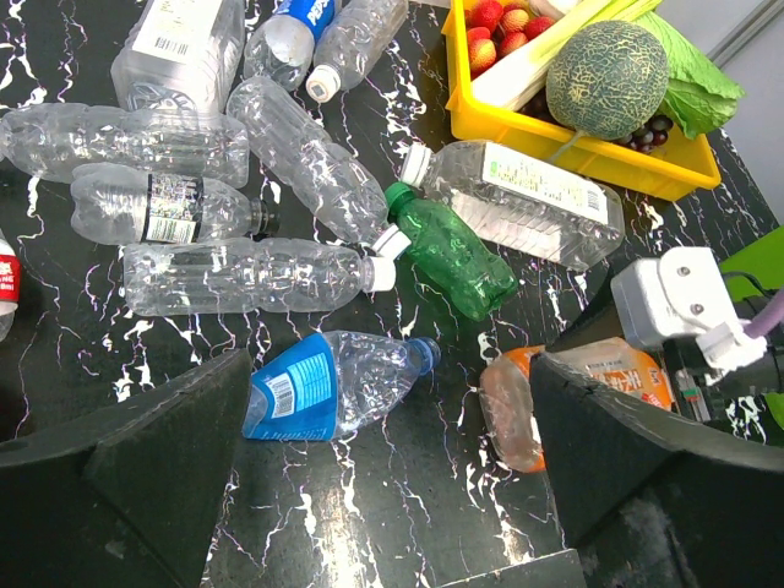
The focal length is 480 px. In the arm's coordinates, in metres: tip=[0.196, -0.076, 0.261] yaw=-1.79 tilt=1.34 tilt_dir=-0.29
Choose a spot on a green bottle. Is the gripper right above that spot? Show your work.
Green bottle: pixel (458, 260)
Spot straight below the gripper: (288, 464)
Gap right in the picture ≈ 0.128 m
Gap up in the picture ≈ 0.178 m
Picture right, in the arm's axes = (cos(yaw), sin(yaw)) = (cos(-1.79), sin(-1.79)) = (-0.217, -0.976)
Picture up, in the arm's axes = (-sin(yaw), cos(yaw)) = (0.976, -0.217)
Move = gap right × picture right + gap up × picture up = 0.128 × (-0.217, -0.976) + 0.178 × (0.976, -0.217) = (0.146, -0.164) m
New position = tip + move = (0.196, -0.076) + (0.146, -0.164) = (0.342, -0.240) m
Distance to move = √(0.146² + (-0.164)²) = 0.220 m
Lined up (within 0.02 m)? 0.220 ≥ 0.02, so no
